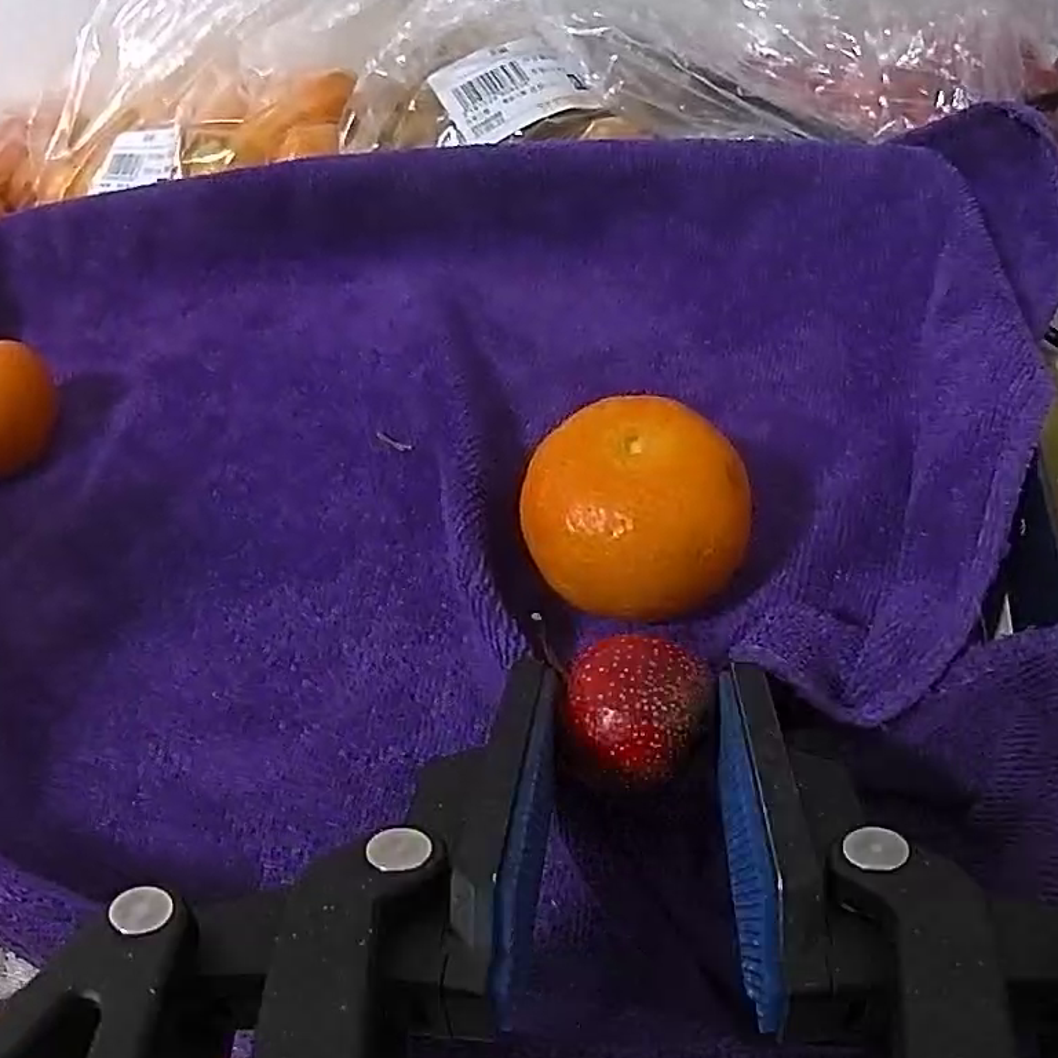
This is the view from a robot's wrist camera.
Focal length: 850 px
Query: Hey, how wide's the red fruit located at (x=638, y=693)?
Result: 1.9 centimeters.
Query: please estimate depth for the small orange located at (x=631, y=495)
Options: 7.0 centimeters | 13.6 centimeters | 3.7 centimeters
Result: 13.6 centimeters
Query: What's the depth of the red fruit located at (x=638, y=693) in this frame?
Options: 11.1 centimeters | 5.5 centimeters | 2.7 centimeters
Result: 11.1 centimeters
